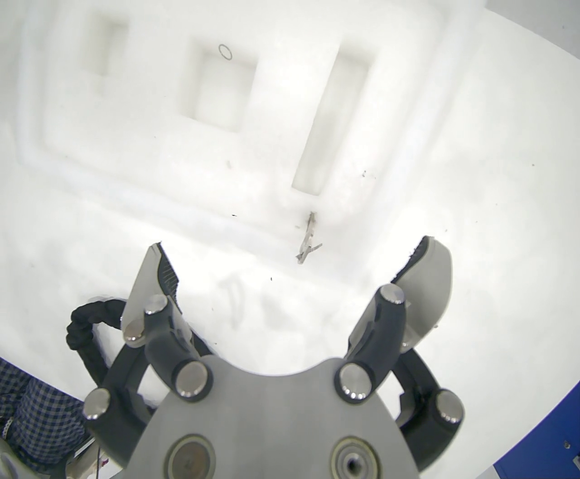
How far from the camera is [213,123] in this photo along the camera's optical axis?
0.514 ft

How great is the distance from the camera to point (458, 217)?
18.2 centimetres

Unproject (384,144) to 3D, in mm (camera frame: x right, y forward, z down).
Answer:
(69, 144, -59)

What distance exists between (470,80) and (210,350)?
363mm

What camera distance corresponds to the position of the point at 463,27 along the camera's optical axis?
0.14m

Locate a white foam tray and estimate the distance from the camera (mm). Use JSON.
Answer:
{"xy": [136, 182], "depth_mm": 172}

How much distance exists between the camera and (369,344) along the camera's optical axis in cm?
6.8

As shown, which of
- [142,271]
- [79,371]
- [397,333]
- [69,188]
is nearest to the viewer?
[397,333]

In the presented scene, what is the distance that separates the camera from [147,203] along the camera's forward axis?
209mm

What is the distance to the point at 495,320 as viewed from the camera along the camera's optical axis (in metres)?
0.20

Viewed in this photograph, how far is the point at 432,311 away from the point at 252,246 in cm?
15.8

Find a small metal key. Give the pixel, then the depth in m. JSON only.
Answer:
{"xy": [308, 238], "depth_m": 0.168}

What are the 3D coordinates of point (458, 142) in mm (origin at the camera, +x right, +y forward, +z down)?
(143, 166, -73)

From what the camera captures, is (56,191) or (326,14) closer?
(326,14)

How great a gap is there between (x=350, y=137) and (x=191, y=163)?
118 millimetres

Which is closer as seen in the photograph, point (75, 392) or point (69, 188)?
point (69, 188)

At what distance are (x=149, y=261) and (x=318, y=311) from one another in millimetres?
171

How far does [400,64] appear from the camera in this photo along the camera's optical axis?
0.13 metres

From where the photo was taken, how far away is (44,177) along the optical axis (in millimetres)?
211
